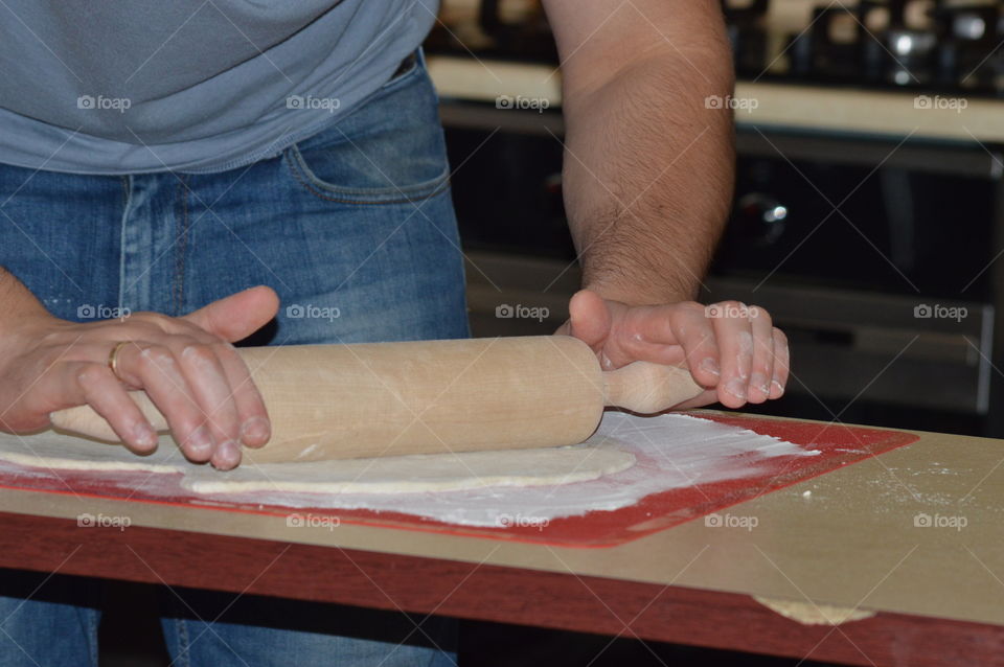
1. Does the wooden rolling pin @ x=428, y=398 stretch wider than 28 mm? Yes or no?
yes
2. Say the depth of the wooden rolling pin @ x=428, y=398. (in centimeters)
121.8 cm
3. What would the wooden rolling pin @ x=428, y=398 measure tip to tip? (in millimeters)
390 mm
